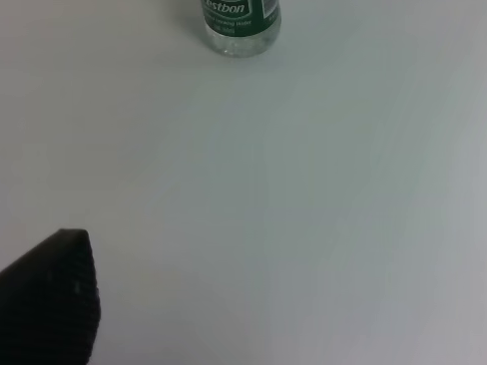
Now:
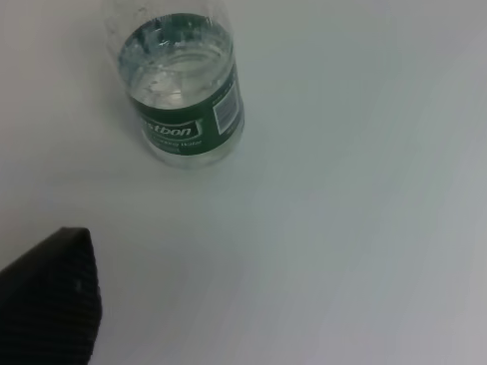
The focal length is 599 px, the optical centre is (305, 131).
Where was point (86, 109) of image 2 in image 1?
[160, 19]
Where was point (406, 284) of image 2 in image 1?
[408, 122]
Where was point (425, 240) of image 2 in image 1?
[422, 95]
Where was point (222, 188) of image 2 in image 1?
[265, 66]
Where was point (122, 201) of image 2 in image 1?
[190, 75]
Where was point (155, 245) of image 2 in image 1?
[216, 101]
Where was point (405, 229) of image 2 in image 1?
[407, 89]
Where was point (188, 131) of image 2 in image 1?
[242, 8]
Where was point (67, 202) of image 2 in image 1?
[149, 76]
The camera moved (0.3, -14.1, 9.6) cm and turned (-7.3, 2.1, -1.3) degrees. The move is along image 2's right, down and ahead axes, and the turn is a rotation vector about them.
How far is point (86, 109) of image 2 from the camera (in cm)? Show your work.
Same point in image 1: (160, 19)
Lens distortion: small
Without the rotation = (160, 19) rotated by (7.3, -2.1, 1.3) degrees = (135, -68)
Shift in y = -68 - 109 = -177 px
Pixels from centre = -68 - 131 = -199 px
Depth = (focal length · move down - pixels from centre · move ahead) / shift = (599 · (-14.1) - (-199) · 9.6) / (-177) = (-8445.9 - (-1910.4)) / (-177) = -6535.5 / (-177) = 36.9 cm
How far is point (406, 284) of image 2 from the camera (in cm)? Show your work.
Same point in image 1: (408, 122)
Lens distortion: small
Without the rotation = (408, 122) rotated by (7.3, -2.1, 1.3) degrees = (387, 47)
Shift in y = 47 - 284 = -237 px
Pixels from centre = 47 - 131 = -84 px
Depth = (focal length · move down - pixels from centre · move ahead) / shift = (599 · (-14.1) - (-84) · 9.6) / (-237) = (-8445.9 - (-806.4)) / (-237) = -7639.5 / (-237) = 32.2 cm
